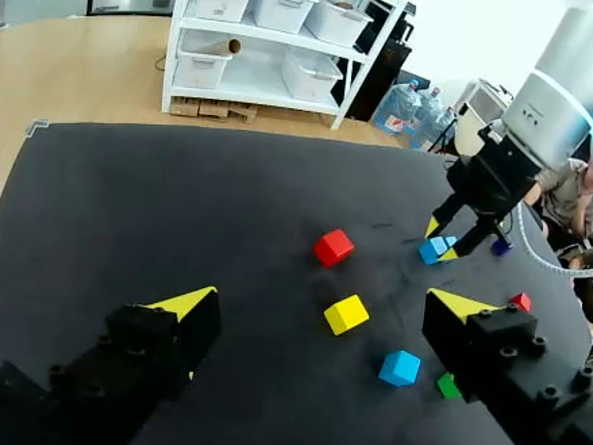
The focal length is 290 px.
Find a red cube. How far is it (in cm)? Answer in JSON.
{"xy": [332, 246], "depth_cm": 31.7}
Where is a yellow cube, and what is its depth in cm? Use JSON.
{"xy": [345, 314], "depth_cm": 26.6}
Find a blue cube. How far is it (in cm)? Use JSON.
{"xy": [399, 371], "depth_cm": 24.0}
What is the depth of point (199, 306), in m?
0.087
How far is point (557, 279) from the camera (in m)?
0.542
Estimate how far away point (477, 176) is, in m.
0.289
